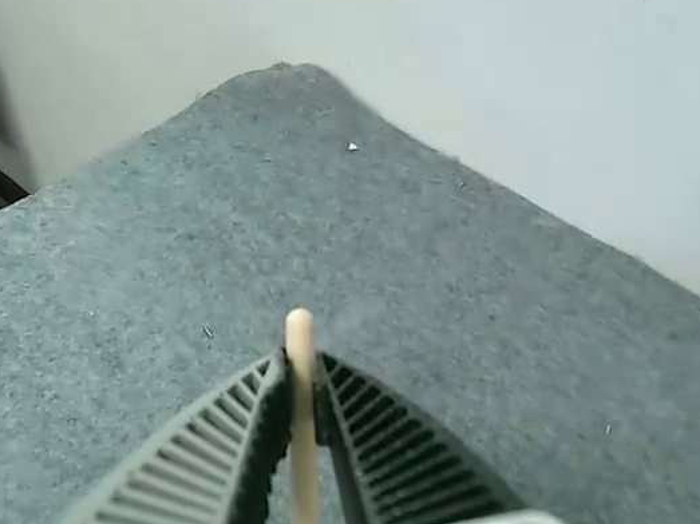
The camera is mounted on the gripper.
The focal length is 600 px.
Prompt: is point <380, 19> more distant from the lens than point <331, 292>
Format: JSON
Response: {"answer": true}

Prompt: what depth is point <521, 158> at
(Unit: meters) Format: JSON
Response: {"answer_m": 0.485}

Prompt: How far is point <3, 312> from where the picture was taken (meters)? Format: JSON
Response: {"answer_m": 0.382}

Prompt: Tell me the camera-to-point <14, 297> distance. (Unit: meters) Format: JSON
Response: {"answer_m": 0.389}

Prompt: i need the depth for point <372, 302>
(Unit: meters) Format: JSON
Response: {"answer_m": 0.416}

